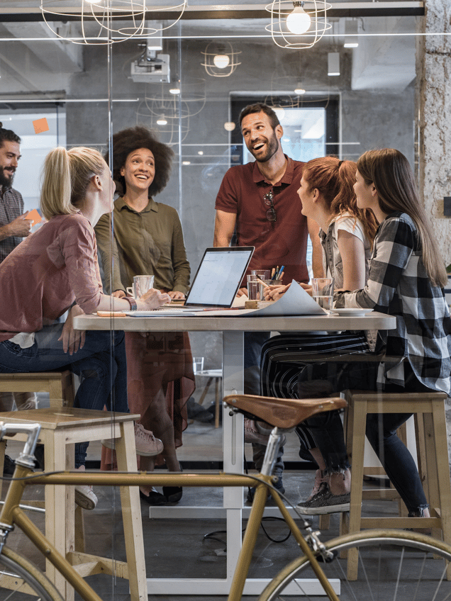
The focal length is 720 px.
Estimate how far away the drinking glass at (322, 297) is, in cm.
236.1
